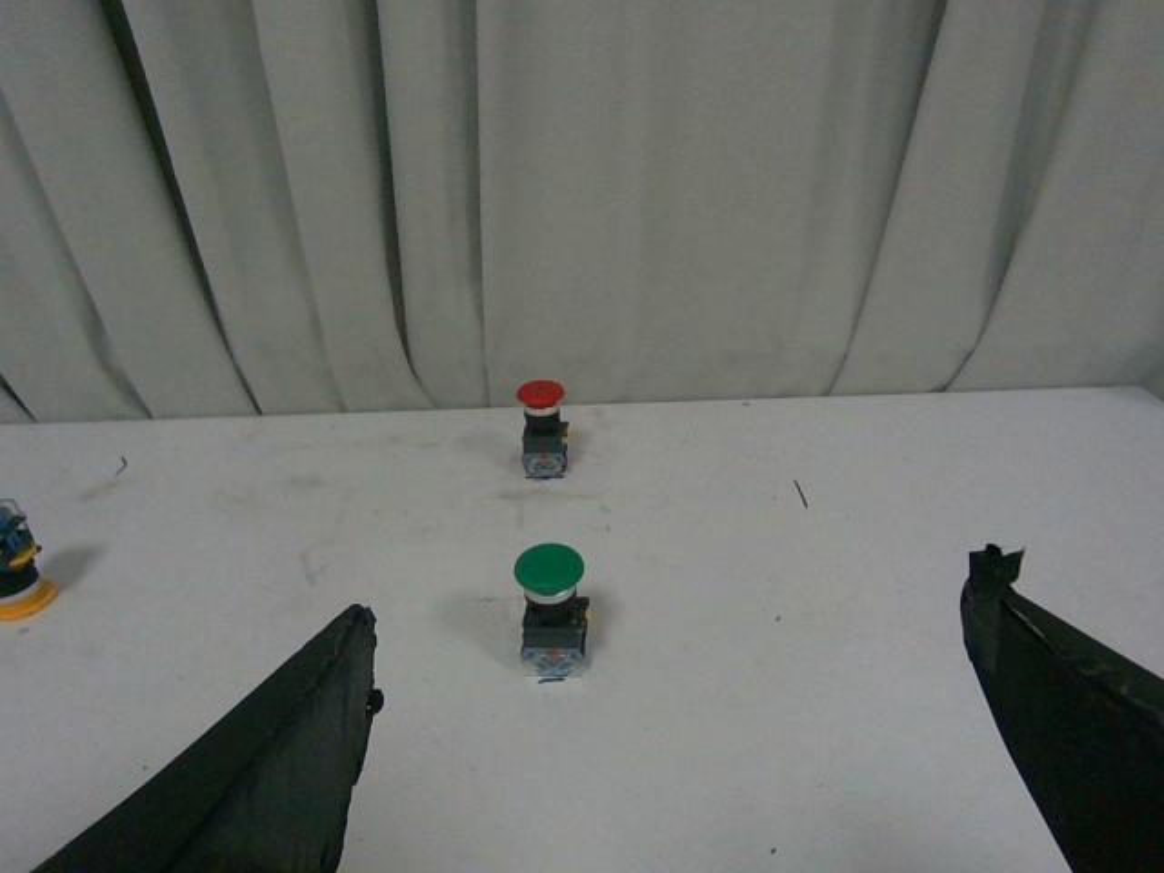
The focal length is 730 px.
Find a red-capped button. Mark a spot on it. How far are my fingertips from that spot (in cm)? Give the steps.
Where the fingertips would meet: at (641, 608), depth ~ 10.0 cm
Red-capped button: at (542, 391), depth ~ 58.1 cm
Forward = object depth - fingertip depth = 58.1 - 10.0 = 48.1 cm
Right of the fingertips ~ -4.1 cm
Down from the fingertips ~ -6.5 cm
Straight-line distance = sqrt(forward**2 + right**2 + down**2) = sqrt(48.1**2 + (-4.1)**2 + (-6.5)**2) = 48.7 cm
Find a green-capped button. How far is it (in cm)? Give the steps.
Position in the image: (548, 568)
Opposite edges: (515, 570), (582, 570)
Span in the image = 582 - 515 = 67 px
Real span ~ 3.6 cm
Depth = focal length * real span / span in the image = 730 * 3.6 / 67 = 39.2 cm
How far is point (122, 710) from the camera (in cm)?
41.4
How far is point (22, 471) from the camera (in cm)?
64.3
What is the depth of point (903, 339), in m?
0.67
